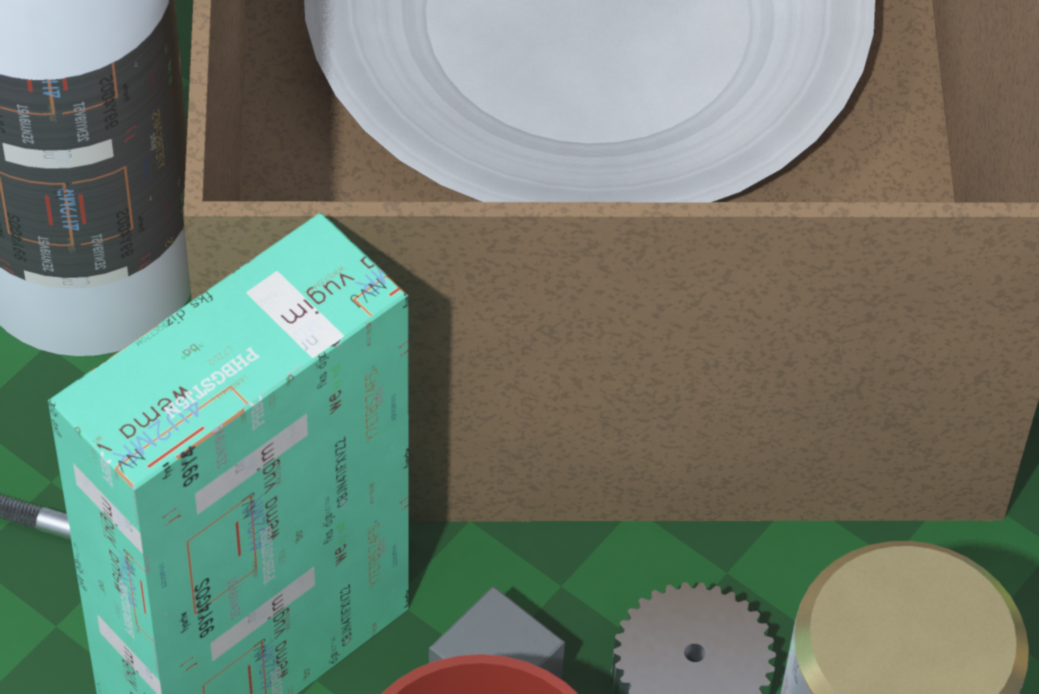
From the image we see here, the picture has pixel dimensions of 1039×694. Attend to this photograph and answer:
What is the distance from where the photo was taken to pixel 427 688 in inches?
38.55

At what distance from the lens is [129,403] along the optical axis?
0.905 meters

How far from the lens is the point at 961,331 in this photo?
100.8 centimetres

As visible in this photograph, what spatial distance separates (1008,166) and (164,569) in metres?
0.310

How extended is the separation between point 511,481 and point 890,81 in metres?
0.230

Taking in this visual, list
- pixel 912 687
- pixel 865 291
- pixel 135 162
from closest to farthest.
pixel 912 687 → pixel 865 291 → pixel 135 162

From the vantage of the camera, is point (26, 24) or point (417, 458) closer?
point (26, 24)

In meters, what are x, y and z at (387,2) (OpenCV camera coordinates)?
(-0.047, -0.123, 1.200)

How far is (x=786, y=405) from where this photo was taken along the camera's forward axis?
3.413 feet

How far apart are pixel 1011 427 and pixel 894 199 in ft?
0.462

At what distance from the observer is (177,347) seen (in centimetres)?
91.5

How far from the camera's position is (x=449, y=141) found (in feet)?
3.813

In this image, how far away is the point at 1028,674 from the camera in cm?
107.0

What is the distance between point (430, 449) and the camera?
3.473 ft

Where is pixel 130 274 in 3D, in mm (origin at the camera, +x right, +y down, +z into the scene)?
(-128, -24, 1097)

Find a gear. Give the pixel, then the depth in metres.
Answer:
[692,645], 1.051 metres

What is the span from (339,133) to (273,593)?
0.236 m

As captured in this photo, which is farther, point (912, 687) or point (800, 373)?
point (800, 373)
